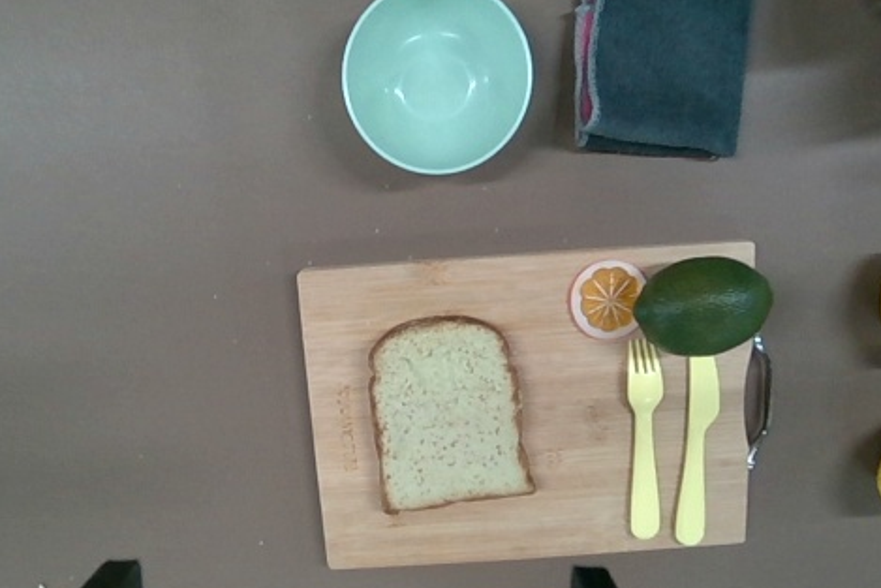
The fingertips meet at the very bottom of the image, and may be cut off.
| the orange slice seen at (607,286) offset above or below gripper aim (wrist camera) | 4 cm up. |
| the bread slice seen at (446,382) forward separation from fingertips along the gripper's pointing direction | 37 cm. |
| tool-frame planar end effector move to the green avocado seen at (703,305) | 20 cm right and 3 cm up. |
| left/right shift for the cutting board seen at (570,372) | 13 cm right. |
